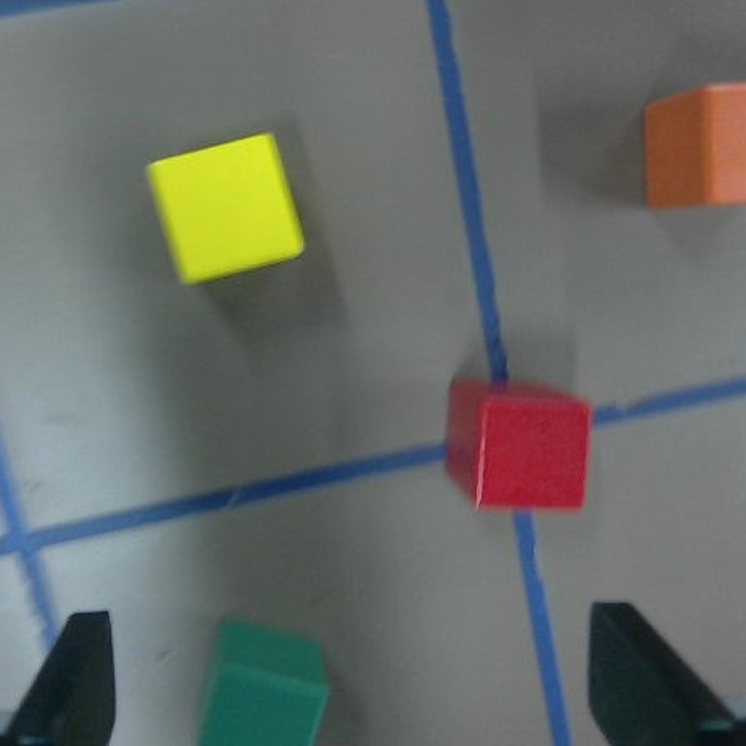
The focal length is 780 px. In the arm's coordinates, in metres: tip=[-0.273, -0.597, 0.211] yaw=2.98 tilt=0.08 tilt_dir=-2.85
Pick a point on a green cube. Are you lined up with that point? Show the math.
Green cube: at (266, 696)
Going straight down, the gripper lands at: (279, 432)
Offset right in the image ≈ -0.011 m
Offset up in the image ≈ -0.107 m
Image right, in the arm's axes = (cos(yaw), sin(yaw)) = (cos(2.98), sin(2.98)) = (-0.987, 0.161)
Image up, in the arm's axes = (-sin(yaw), cos(yaw)) = (-0.161, -0.987)
Move = offset right × image right + offset up × image up = -0.011 × (-0.987, 0.161) + (-0.107) × (-0.161, -0.987) = (0.028, 0.104) m
Goal = tip + move = (-0.273, -0.597) + (0.028, 0.104) = (-0.245, -0.493) m
Length of the move = √(0.028² + 0.104²) = 0.108 m
Lined up (within 0.02 m)? 0.108 ≥ 0.02, so no
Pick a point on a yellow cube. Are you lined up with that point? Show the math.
Yellow cube: at (224, 202)
Going straight down, the gripper lands at: (279, 432)
Offset right in the image ≈ -0.023 m
Offset up in the image ≈ 0.103 m
Image right, in the arm's axes = (cos(yaw), sin(yaw)) = (cos(2.98), sin(2.98)) = (-0.987, 0.161)
Image up, in the arm's axes = (-sin(yaw), cos(yaw)) = (-0.161, -0.987)
Move = offset right × image right + offset up × image up = -0.023 × (-0.987, 0.161) + 0.103 × (-0.161, -0.987) = (0.006, -0.105) m
Goal = tip + move = (-0.273, -0.597) + (0.006, -0.105) = (-0.267, -0.702) m
Length of the move = √(0.006² + (-0.105)²) = 0.105 m
Lined up (within 0.02 m)? 0.105 ≥ 0.02, so no
